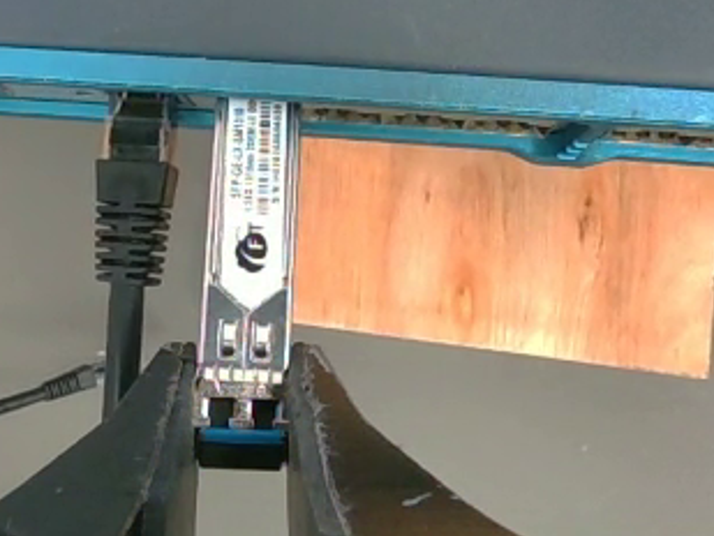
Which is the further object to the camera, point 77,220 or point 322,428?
point 77,220

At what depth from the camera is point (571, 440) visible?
425 mm

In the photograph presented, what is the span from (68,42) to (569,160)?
90mm

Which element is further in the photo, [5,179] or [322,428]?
[5,179]

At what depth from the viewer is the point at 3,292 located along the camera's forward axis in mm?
427

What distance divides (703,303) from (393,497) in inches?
14.52

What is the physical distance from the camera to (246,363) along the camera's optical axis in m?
0.134

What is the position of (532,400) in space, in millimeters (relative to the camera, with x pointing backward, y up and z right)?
(-426, -60, 78)

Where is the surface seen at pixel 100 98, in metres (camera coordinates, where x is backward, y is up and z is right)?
(-0.167, 0.032, -0.049)

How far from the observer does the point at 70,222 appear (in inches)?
16.98

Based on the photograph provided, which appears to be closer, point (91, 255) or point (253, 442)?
point (253, 442)

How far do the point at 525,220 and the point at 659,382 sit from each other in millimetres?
94

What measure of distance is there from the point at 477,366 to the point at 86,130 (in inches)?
8.68

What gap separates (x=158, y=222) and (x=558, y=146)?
0.237ft

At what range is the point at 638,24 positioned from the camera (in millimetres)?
134

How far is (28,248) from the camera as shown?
0.430 meters

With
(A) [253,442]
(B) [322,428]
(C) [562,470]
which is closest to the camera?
(B) [322,428]

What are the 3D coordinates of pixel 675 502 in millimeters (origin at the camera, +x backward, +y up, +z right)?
(-424, -104, 140)

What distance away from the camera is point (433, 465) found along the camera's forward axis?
42.3 cm

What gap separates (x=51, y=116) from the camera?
0.174m

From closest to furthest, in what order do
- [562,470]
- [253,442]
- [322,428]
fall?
[322,428] < [253,442] < [562,470]

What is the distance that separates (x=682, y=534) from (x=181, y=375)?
0.357 metres

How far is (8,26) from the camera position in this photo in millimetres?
135
